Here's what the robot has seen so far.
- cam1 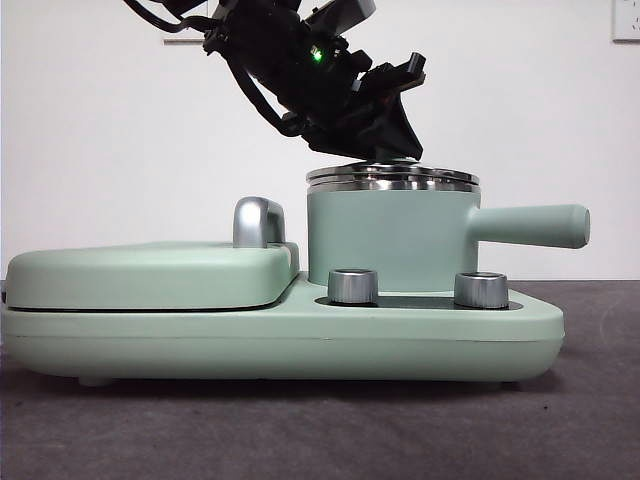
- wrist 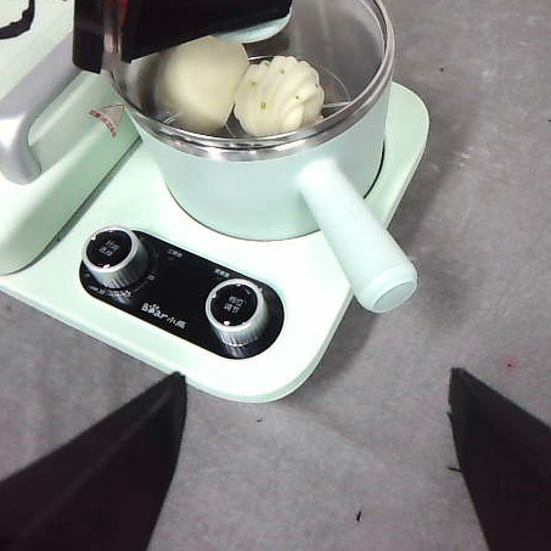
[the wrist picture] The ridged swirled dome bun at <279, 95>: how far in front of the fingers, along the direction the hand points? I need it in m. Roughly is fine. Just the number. 0.23
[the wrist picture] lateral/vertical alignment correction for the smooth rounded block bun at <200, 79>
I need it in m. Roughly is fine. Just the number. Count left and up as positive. 0.07, 0.05
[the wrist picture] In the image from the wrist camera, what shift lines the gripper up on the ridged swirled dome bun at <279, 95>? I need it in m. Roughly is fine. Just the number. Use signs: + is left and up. 0.02, 0.04
